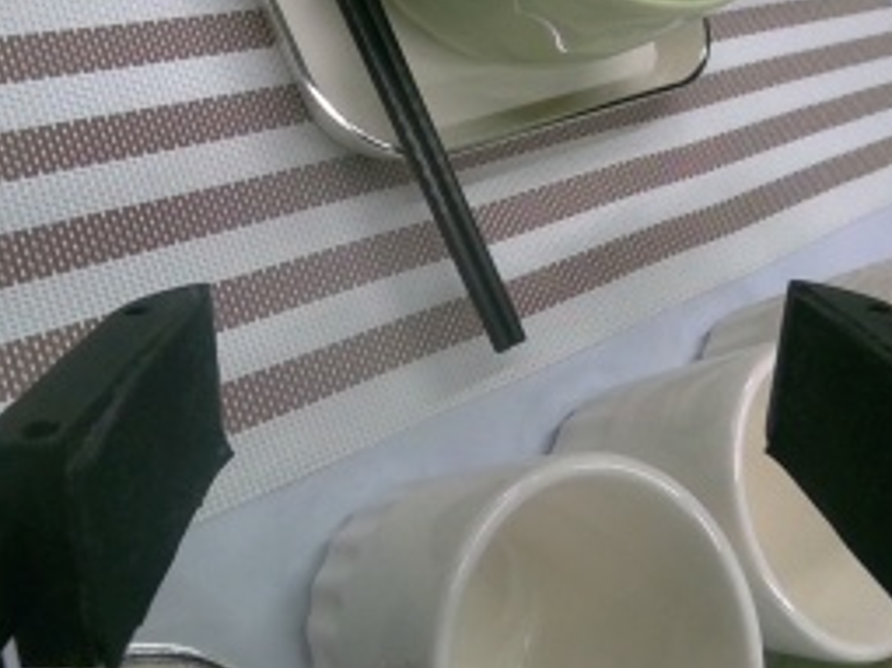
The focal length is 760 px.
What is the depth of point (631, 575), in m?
0.148
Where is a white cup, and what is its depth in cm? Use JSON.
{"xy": [540, 582], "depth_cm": 17.4}
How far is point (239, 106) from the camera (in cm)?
19.1
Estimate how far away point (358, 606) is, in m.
0.135
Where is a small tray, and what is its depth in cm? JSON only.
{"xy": [491, 99], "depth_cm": 22.4}
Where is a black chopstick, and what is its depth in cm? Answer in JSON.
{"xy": [487, 292], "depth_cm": 18.1}
